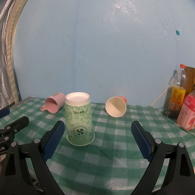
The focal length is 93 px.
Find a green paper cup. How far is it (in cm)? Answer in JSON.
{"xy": [79, 119], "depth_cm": 20.1}
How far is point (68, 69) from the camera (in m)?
0.441
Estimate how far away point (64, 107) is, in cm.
42.1
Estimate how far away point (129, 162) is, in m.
0.174
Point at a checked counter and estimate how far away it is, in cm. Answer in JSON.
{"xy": [116, 134], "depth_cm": 27.4}
